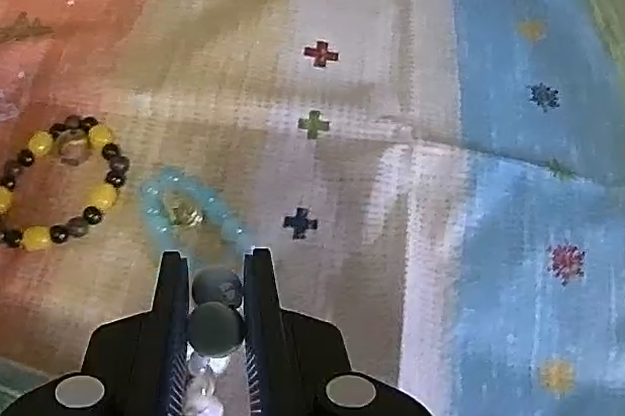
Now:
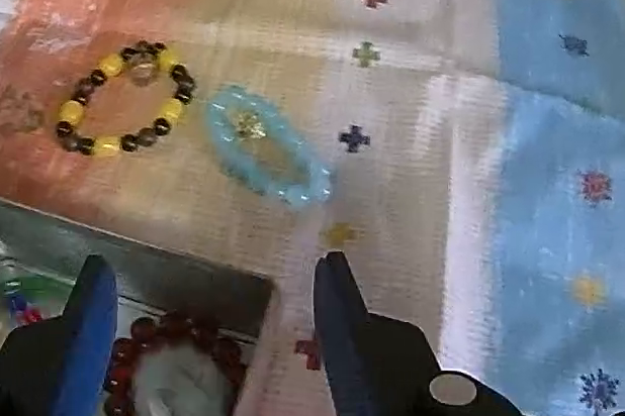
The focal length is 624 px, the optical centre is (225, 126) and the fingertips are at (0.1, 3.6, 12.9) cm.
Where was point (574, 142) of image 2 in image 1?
[544, 214]
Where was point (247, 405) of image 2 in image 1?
out of view
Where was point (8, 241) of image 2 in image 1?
out of view
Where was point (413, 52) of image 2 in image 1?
[365, 118]
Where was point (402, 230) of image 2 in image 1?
[351, 327]
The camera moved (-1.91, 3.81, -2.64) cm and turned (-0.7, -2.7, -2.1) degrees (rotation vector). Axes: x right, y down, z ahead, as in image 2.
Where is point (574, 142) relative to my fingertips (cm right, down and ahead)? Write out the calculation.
Match in image 1: (544, 214)
Lens distortion: too large to triangulate
Depth by eye ≈ 31.2 cm
Right of the camera ≈ 19.7 cm
Down from the camera ≈ 0.9 cm
Offset = (right, down, depth) - fingertips = (19.7, 0.9, 31.2) - (0.1, 3.6, 12.9) = (19.6, -2.7, 18.3) cm
Would the fingertips close on that exact spot? no
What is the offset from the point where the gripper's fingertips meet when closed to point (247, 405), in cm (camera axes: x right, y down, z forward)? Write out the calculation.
Match in image 1: out of view, so can't triangulate
Depth by eye ≈ 19.4 cm
Right of the camera ≈ 0.7 cm
Down from the camera ≈ 9.4 cm
Offset = (right, down, depth) - fingertips = (0.7, 9.4, 19.4) - (0.1, 3.6, 12.9) = (0.6, 5.8, 6.5) cm
Would the fingertips close on that exact spot? no
